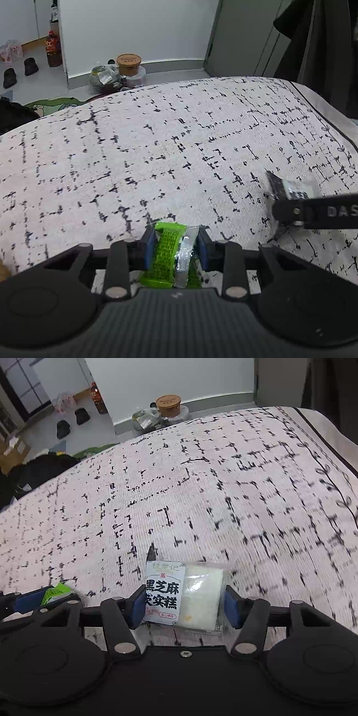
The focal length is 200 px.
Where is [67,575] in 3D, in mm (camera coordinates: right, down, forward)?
(-128, 44, 209)

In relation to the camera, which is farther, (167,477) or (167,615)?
(167,477)

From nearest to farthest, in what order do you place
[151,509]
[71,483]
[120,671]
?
[120,671] → [151,509] → [71,483]

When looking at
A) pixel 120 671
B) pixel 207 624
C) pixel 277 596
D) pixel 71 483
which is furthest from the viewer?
pixel 71 483

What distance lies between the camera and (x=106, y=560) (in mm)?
205

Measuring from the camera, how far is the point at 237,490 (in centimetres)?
19.5

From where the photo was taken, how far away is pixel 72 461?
91.5 cm

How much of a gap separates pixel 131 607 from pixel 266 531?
0.419ft

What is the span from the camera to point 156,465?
24.1cm

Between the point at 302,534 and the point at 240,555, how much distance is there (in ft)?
0.223

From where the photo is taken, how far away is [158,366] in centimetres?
82.5

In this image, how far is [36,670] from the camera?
1.47 inches

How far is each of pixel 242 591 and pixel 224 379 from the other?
1296 millimetres

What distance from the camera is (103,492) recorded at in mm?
247

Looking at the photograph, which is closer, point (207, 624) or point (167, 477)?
point (207, 624)

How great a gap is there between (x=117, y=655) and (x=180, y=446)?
0.805ft

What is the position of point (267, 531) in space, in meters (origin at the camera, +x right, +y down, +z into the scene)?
(0.077, -0.004, 0.167)

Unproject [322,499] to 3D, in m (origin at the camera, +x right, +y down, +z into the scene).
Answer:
(0.150, -0.040, 0.174)

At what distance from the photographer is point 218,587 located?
0.123 m

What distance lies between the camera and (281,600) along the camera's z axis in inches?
5.44

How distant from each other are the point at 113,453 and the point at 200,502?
0.554 feet

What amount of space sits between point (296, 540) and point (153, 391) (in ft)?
3.901
